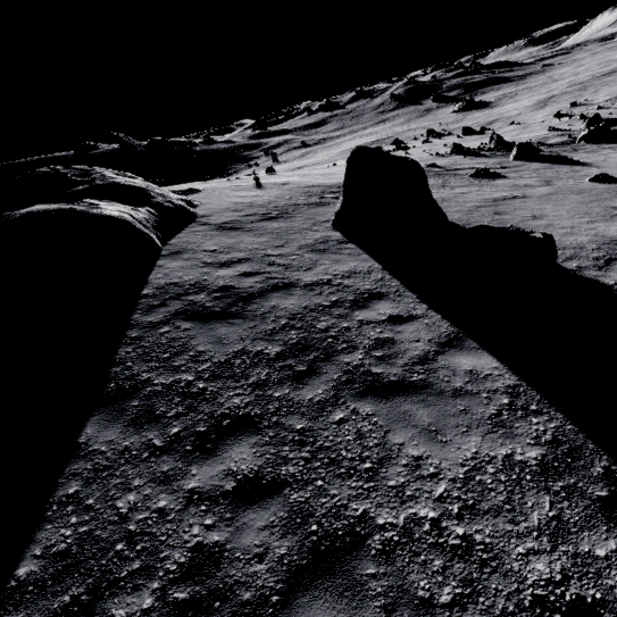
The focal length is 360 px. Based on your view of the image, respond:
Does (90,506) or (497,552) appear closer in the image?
(497,552)

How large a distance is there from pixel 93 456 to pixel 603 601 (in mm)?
5923

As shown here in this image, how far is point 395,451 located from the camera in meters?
4.72

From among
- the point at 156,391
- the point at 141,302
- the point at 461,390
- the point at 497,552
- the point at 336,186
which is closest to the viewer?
the point at 497,552

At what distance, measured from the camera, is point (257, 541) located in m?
4.06

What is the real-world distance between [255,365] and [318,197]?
12.3 m

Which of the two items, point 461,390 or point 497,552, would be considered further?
point 461,390

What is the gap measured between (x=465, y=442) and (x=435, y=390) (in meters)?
0.95

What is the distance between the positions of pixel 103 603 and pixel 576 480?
5155 mm

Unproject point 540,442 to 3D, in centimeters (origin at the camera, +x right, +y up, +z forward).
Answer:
(294, -169, 454)

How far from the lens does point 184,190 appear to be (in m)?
19.3

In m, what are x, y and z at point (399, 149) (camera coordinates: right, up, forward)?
(12.28, 21.47, 47.76)

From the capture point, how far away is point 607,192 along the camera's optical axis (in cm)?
1388

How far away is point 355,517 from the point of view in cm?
411

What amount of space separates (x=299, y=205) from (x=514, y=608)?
14.4m

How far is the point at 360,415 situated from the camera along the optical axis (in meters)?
5.29

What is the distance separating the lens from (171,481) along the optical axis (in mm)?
4762

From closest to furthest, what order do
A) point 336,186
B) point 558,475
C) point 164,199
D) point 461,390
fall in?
point 558,475, point 461,390, point 164,199, point 336,186

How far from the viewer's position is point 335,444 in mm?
4933

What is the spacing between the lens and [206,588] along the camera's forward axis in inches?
149

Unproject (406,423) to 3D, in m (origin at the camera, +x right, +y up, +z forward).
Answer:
(1.37, -1.59, 5.07)

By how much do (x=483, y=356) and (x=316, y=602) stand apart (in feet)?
13.9

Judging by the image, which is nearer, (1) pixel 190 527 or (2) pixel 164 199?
(1) pixel 190 527
